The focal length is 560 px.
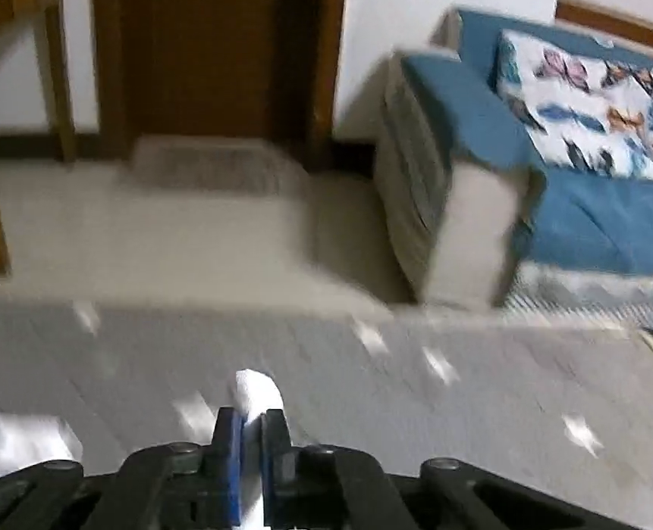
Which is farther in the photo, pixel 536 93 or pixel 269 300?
pixel 536 93

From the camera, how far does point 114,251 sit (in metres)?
1.545

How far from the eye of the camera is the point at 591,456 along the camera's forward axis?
0.319 metres

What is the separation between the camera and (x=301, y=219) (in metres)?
1.789

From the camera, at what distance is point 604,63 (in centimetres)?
167.2

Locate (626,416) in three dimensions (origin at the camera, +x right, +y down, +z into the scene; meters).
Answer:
(0.218, 0.103, 0.350)

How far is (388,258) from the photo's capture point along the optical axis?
5.431 ft

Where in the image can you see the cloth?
(260, 391)

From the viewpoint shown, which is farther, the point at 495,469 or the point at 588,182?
the point at 588,182

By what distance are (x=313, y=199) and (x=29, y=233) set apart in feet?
3.088

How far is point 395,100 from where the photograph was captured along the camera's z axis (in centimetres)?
171.7

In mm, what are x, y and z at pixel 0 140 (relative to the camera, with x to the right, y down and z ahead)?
(-1261, -508, 1900)

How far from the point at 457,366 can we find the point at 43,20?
192.5 cm

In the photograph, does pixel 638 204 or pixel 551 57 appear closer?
pixel 638 204

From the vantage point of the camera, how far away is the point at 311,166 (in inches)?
81.17

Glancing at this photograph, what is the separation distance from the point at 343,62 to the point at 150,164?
803 millimetres

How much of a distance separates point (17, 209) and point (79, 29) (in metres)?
0.677

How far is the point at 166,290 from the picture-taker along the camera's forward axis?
1.439m
